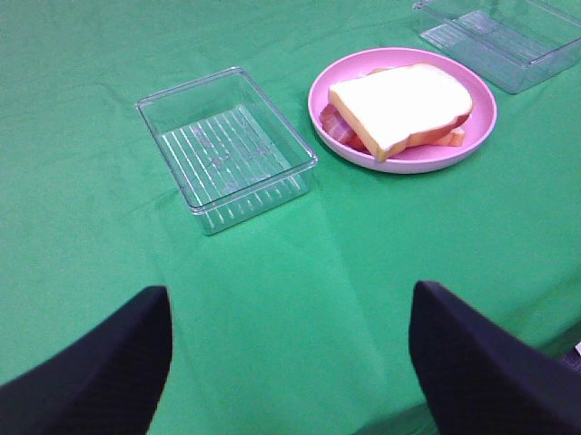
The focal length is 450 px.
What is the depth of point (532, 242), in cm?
42.0
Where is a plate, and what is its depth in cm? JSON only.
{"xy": [427, 158], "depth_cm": 48.7}
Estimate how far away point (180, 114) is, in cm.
54.2
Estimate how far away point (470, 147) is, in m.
0.459
